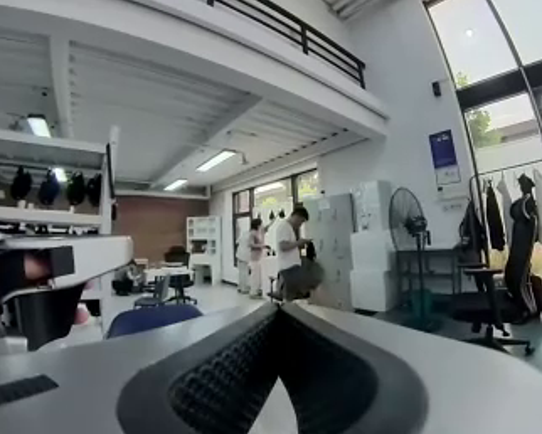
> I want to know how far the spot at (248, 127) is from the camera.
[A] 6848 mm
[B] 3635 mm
B
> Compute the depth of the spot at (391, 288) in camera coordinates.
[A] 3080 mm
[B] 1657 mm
A
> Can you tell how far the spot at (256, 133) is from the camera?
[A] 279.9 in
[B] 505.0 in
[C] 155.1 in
C
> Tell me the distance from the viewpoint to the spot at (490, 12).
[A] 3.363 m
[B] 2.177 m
B
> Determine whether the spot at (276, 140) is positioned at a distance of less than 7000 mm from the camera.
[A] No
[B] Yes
B
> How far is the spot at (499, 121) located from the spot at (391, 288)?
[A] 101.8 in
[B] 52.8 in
A
